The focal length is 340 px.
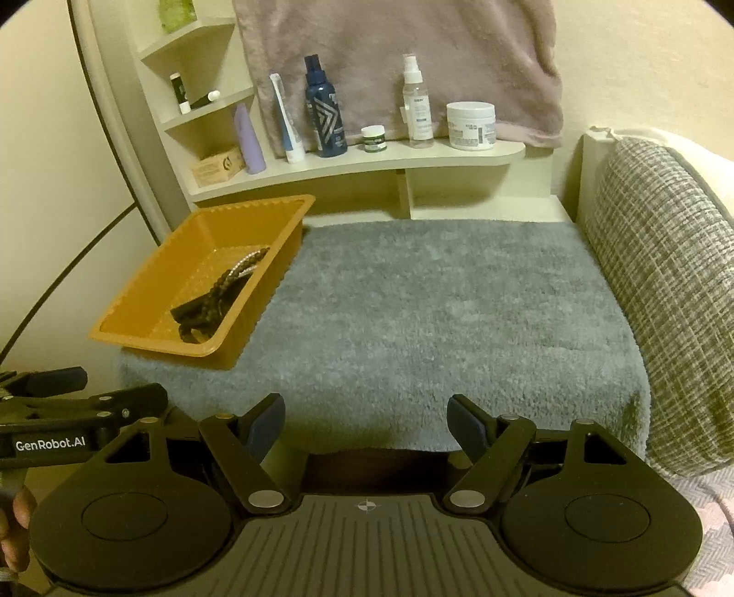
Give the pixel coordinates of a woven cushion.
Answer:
(661, 284)

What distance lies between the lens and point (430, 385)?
0.273m

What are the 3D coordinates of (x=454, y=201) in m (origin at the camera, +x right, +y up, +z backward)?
(0.140, 0.180, -0.496)

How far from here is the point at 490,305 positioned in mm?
324

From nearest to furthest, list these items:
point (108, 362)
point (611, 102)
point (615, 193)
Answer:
point (615, 193) → point (611, 102) → point (108, 362)

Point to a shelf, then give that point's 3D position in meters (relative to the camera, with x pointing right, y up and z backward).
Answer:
(358,165), at (-0.008, 0.196, -0.407)

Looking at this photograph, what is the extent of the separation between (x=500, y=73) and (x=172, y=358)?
541mm

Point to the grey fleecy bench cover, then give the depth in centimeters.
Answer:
(441, 312), 32.9 centimeters

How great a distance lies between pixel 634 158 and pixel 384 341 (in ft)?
1.157

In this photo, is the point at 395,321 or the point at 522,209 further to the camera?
the point at 522,209

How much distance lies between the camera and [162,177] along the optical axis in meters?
0.557

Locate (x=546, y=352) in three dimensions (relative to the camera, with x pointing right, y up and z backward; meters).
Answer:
(0.161, -0.031, -0.271)

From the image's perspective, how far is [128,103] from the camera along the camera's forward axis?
1.421 ft

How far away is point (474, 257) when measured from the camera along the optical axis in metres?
0.381

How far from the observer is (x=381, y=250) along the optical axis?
42.1cm

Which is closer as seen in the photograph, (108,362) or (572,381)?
(572,381)

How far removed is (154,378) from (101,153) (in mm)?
451

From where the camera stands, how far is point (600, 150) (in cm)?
36.7

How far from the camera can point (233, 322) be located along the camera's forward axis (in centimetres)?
28.0

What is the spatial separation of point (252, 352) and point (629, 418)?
0.365m
